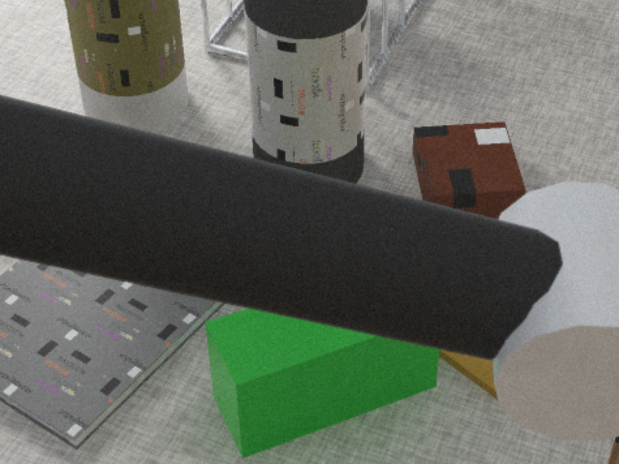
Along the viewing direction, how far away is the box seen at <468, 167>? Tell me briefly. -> Roughly 0.943 m from the viewpoint.
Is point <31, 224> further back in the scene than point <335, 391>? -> No
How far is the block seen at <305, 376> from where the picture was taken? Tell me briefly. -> Somewhere near 0.763 m.
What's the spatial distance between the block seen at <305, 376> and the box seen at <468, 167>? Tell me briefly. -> Estimated: 0.259 m.
